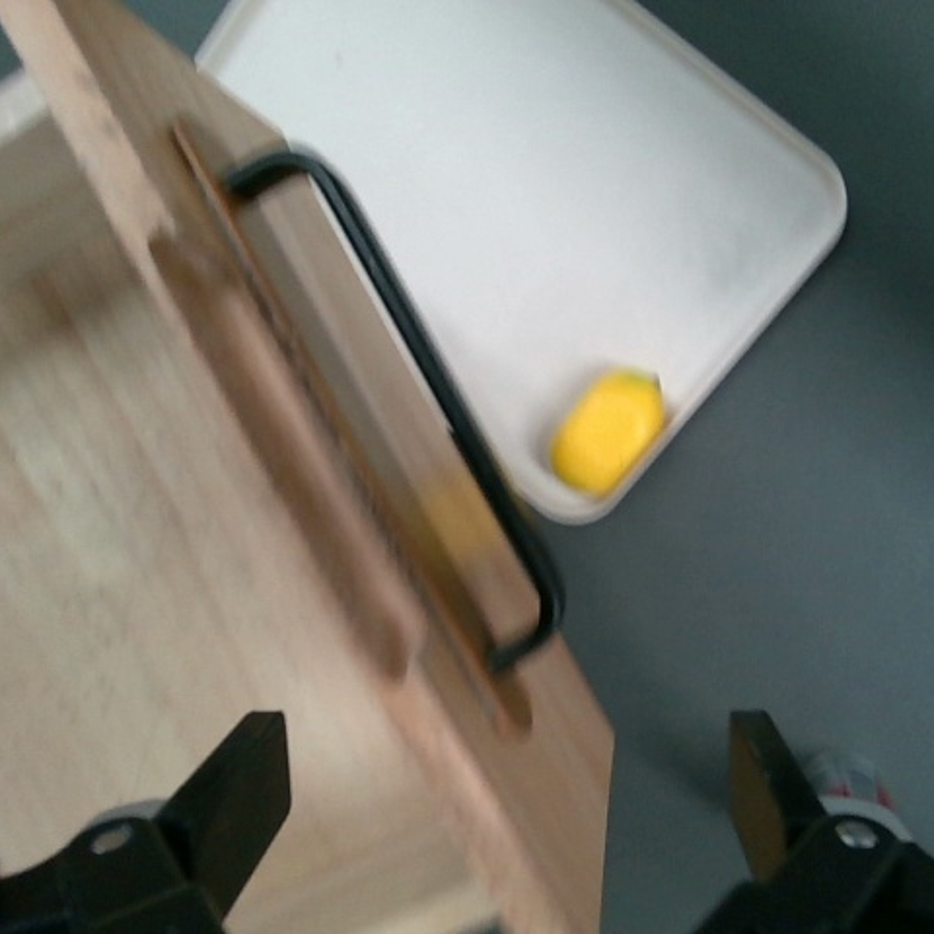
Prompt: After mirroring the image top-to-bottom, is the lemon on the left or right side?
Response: right

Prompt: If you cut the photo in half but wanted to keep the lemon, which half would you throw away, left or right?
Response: left

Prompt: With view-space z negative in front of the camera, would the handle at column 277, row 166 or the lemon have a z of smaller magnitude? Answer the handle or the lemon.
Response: the handle

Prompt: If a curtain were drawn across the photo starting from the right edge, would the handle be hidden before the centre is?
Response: no

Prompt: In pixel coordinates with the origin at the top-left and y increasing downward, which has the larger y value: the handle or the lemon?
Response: the lemon

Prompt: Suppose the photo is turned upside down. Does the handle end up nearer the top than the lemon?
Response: no

